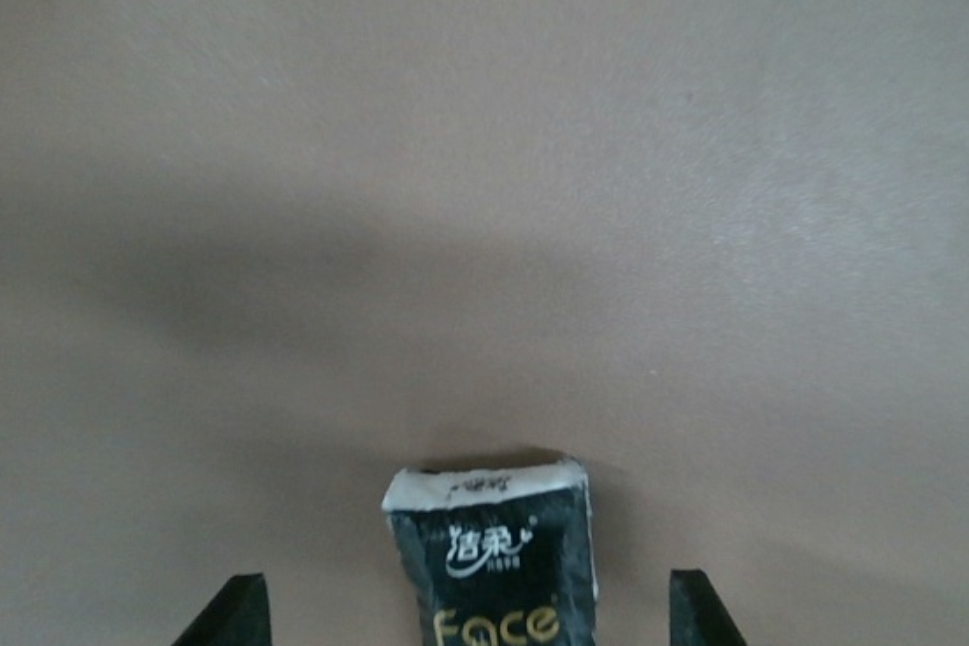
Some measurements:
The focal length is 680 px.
distance left right from fingers to the black snack packet near (502, 608)?
=> 0.8 cm to the right
